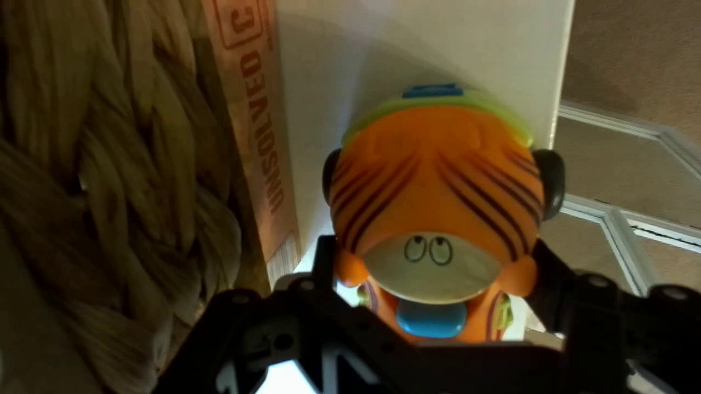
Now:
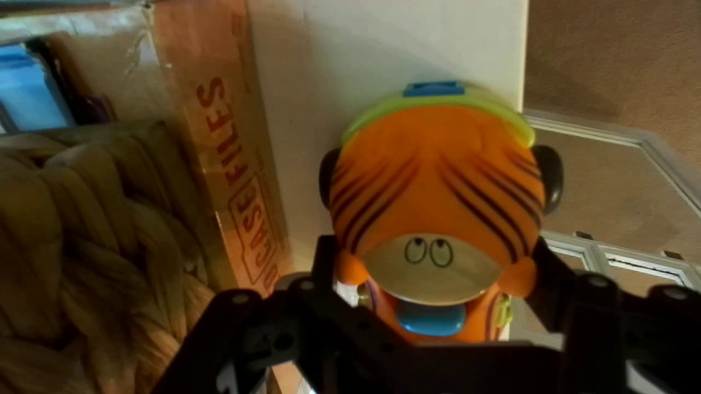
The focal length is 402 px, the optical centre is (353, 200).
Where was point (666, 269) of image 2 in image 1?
[693, 240]
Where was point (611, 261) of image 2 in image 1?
[633, 229]
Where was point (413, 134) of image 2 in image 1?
moved
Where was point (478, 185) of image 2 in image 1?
moved
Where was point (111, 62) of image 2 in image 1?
out of view
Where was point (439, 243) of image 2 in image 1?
moved
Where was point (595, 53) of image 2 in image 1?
[615, 42]
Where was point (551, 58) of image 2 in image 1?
[570, 45]
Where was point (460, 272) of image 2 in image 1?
moved
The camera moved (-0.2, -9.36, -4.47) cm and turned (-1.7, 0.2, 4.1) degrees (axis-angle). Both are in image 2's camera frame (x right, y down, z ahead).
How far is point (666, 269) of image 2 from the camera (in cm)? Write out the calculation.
Same point in image 1: (693, 240)
Lens distortion: small
With the camera's turn undone = (693, 240) rotated by (1.7, -0.2, -4.1) degrees = (692, 204)
Disparity in y = 204 - 269 = -65 px
Pixels from centre = 204 - 200 = 4 px
Depth = (focal length * move down - pixels from centre * move ahead) / disparity = (402 * (-9.36) - 4 * (-4.47)) / (-65) = (-3762.72 - (-17.88)) / (-65) = -3744.84 / (-65) = 57.6 cm
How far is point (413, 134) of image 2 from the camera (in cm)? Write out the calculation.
Same point in image 1: it moved, so can't triangulate
Depth ≈ 13.7 cm
